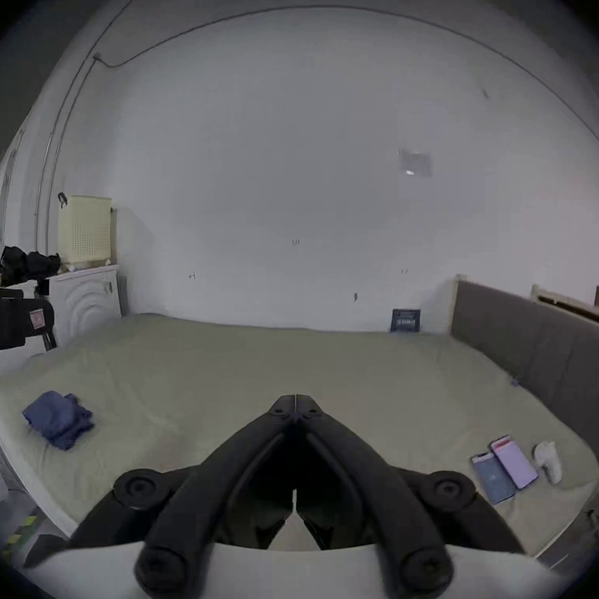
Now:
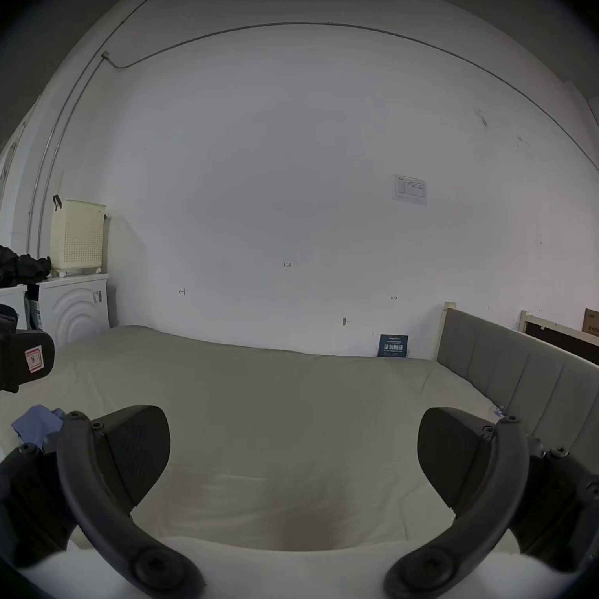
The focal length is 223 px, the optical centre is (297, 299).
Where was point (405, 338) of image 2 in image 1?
[417, 312]
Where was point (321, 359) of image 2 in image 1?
[333, 335]
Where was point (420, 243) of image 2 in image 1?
[428, 216]
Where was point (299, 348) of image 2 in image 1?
[311, 326]
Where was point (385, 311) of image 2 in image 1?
[396, 285]
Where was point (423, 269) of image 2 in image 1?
[432, 242]
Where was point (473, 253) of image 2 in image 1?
[482, 225]
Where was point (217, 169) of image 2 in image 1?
[220, 154]
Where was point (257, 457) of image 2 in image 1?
hidden
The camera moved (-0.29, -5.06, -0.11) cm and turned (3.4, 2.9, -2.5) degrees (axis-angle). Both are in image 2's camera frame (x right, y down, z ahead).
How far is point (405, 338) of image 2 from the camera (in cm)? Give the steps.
Match in image 1: (417, 312)
Lens distortion: too large to triangulate
Depth ≈ 120.5 cm
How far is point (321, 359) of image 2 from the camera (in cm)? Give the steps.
Match in image 1: (333, 335)
Lens distortion: small
Corrected for the turn = (333, 335) rotated by (-3.4, -2.9, 2.5) degrees = (320, 350)
Shift in y = 350 - 359 = -9 px, too small to triangulate
Depth ≈ 111.0 cm
